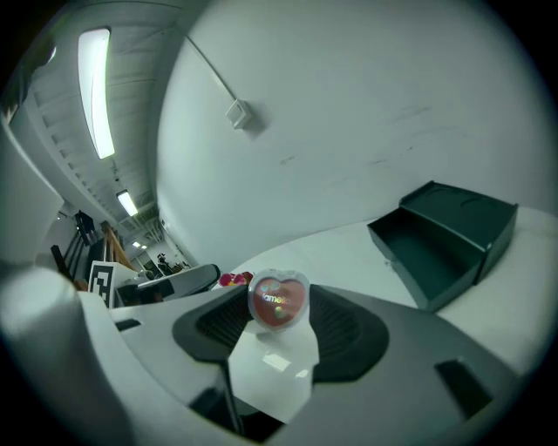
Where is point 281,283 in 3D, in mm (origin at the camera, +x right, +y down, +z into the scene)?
(3, 52, 107)

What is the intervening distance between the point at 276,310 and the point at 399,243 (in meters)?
0.327

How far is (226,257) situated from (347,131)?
1.433m

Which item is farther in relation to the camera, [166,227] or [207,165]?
[166,227]

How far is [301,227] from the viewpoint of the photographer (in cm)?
58.9

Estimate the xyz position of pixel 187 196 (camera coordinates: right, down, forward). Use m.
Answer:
(-0.890, -0.259, 1.123)

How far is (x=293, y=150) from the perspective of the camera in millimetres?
427

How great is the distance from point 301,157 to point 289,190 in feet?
0.464

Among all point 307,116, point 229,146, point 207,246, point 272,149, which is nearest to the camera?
point 307,116

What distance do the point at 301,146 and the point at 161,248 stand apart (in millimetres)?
6359

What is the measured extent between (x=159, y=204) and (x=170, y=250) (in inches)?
129.94

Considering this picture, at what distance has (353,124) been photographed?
0.291m

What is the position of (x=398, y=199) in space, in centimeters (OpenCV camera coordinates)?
(37.1, -7.1, 32.2)

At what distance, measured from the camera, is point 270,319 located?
0.323ft

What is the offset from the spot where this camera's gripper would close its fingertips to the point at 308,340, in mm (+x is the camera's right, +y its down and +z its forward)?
(63, 165, 86)

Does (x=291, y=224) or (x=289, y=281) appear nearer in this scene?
(x=289, y=281)

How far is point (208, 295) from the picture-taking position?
80 millimetres

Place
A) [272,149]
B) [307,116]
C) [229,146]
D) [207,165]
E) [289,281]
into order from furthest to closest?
[207,165], [229,146], [272,149], [307,116], [289,281]

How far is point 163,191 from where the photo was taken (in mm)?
1599

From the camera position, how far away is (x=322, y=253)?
41.0 cm

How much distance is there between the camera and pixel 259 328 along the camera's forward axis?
0.230 metres

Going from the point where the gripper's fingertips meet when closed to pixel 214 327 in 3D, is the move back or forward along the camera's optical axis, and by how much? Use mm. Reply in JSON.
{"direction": "back", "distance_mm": 44}

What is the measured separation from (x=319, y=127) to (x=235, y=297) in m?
0.462

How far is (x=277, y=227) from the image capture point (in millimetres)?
670

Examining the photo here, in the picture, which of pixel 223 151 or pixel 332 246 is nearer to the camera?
pixel 332 246

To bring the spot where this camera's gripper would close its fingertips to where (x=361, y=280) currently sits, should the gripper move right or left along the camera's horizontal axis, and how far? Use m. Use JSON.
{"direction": "right", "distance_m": 0.188}

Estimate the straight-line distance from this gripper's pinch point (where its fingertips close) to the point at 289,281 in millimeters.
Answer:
16
